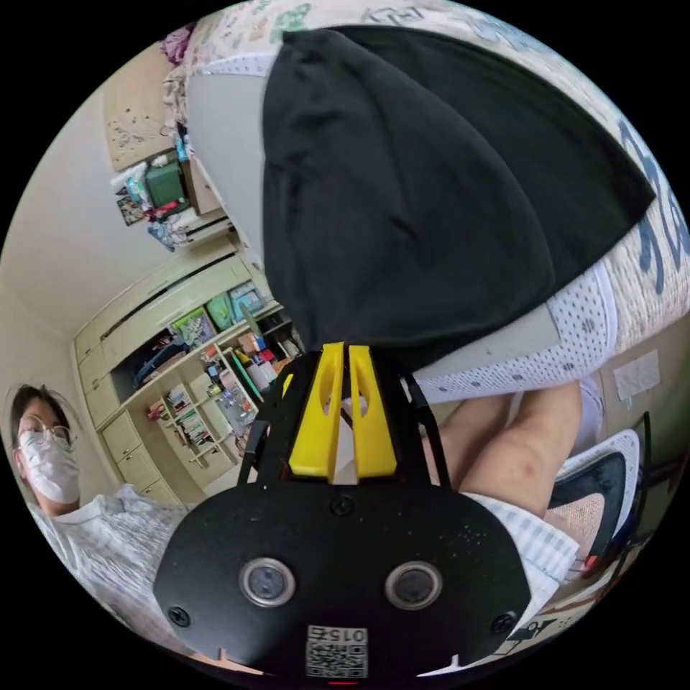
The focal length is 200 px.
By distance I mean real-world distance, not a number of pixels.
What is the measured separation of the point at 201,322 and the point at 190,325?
0.533 feet

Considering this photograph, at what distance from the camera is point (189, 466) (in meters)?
2.075

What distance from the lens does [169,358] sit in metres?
1.858

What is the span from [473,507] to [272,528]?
55 mm

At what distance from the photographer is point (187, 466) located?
2059mm

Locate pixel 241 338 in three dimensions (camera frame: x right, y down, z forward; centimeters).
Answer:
(-129.1, -18.2, 226.6)

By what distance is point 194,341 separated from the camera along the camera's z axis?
2.070 meters

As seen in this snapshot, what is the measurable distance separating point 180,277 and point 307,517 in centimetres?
308.0

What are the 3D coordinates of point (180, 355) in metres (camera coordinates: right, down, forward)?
(-1.967, 0.026, 1.900)

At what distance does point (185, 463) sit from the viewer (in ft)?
6.746

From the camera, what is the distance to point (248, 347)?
2285 mm

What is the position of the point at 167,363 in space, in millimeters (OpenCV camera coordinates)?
(-2081, 117, 1796)

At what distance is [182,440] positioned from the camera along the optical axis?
206.9 cm

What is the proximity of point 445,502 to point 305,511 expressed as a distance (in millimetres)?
39

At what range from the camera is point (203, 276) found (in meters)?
2.175

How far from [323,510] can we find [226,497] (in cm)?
2.9

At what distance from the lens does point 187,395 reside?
2.213 m
